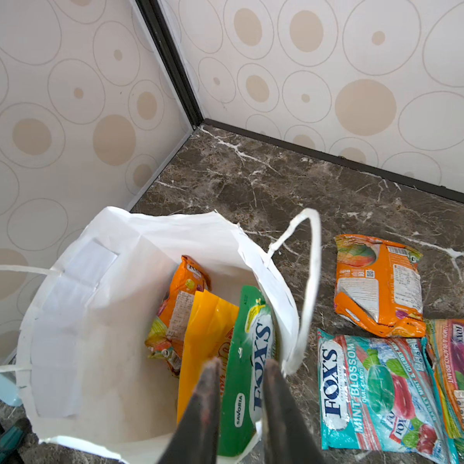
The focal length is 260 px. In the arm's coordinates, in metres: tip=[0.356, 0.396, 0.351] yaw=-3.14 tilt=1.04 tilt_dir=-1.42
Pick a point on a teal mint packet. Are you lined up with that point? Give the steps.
Teal mint packet: pixel (377, 386)
Spot straight below the gripper: (295, 393)
Error right in the picture ≈ 0.106 m
Error up in the picture ≈ 0.006 m
Picture right, in the arm's axes = (cos(yaw), sin(yaw)) = (cos(-3.14), sin(-3.14)) = (-1.000, -0.002)
Picture up, in the arm's axes = (-sin(yaw), cos(yaw)) = (0.002, -1.000)
Move = error right × picture right + error up × picture up = 0.106 × (-1.000, -0.002) + 0.006 × (0.002, -1.000) = (-0.106, -0.006) m
Target = tip + move = (0.356, 0.396) + (-0.106, -0.006) = (0.250, 0.390) m
Distance to move = √((-0.106)² + (-0.006)²) = 0.106 m
Lined up (within 0.02 m)? 0.106 ≥ 0.02, so no
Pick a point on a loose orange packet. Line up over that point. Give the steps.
Loose orange packet: pixel (379, 284)
Spot straight below the gripper: (295, 393)
Error right in the picture ≈ 0.137 m
Error up in the picture ≈ 0.125 m
Picture right, in the arm's axes = (cos(yaw), sin(yaw)) = (cos(-3.14), sin(-3.14)) = (-1.000, -0.002)
Picture up, in the arm's axes = (-sin(yaw), cos(yaw)) = (0.002, -1.000)
Move = error right × picture right + error up × picture up = 0.137 × (-1.000, -0.002) + 0.125 × (0.002, -1.000) = (-0.137, -0.125) m
Target = tip + move = (0.356, 0.396) + (-0.137, -0.125) = (0.219, 0.271) m
Distance to move = √((-0.137)² + (-0.125)²) = 0.185 m
Already lined up (within 0.02 m)? 0.185 ≥ 0.02, so no
